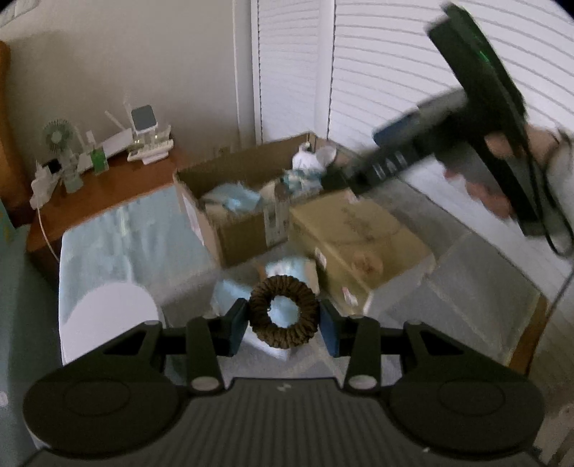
Quick sanity check: the open cardboard box more than 0.1 m out from the camera? Write 1 for yes and 0 for no. If it isn't there, say "n/a".

1

Tell me the distance from the viewpoint to point (506, 229). Use m. Number only.

0.295

